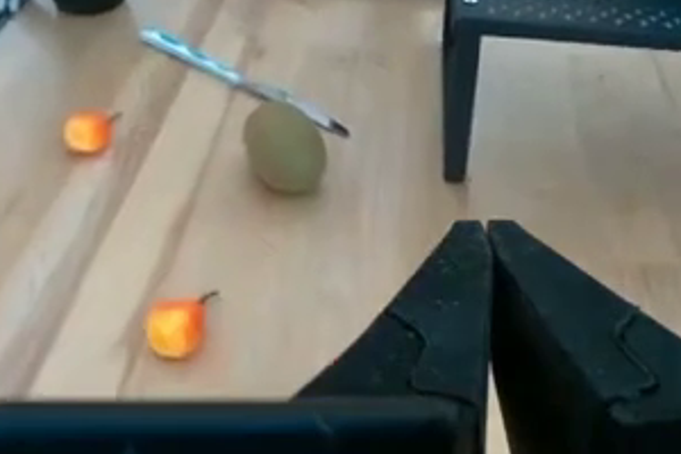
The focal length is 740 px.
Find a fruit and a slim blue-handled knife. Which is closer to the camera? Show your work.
Fruit: at (282, 135), depth: about 49.6 cm
Slim blue-handled knife: at (162, 41), depth: about 64.3 cm
Depths: 49.6 < 64.3
Answer: fruit
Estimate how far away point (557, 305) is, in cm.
7.6
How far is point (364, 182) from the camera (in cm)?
52.6
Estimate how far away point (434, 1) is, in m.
0.76
